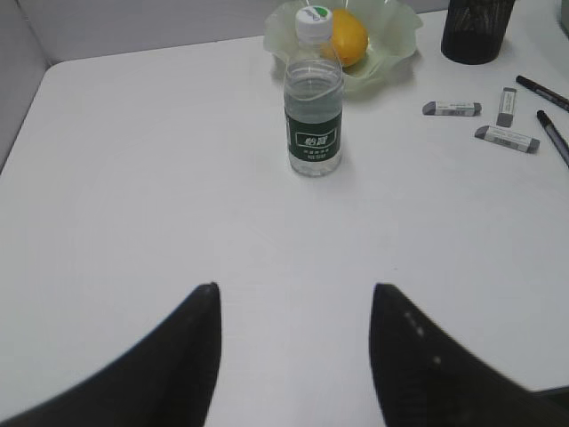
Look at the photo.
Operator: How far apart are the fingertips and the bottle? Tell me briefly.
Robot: Distance from the fingertips to the bottle: 0.318 meters.
